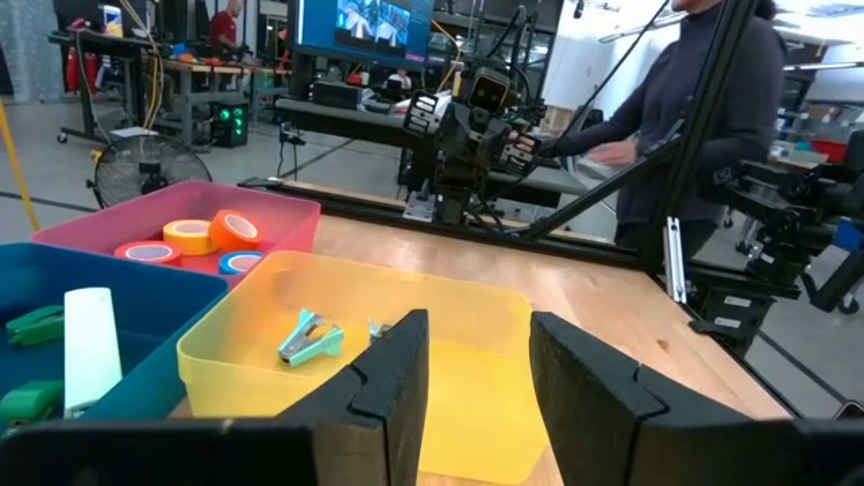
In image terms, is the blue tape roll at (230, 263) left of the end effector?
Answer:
yes
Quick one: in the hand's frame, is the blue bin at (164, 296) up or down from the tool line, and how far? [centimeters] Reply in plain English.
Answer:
The TCP, moving up or down in gripper coordinates to center on the blue bin at (164, 296), needs to go 10.6 cm down.
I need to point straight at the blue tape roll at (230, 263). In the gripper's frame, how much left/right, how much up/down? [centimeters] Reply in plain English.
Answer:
To line the gripper up with the blue tape roll at (230, 263) in its own frame, it should move 23.3 cm to the left and 12.1 cm down.
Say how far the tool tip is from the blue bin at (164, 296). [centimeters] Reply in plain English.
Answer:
Straight-line range from the fingertips to the blue bin at (164, 296): 34.7 cm.
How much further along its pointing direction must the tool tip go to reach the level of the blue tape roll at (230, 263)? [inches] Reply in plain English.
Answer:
In the gripper's forward direction, the gap from the tips to the blue tape roll at (230, 263) measures 13.3 in.
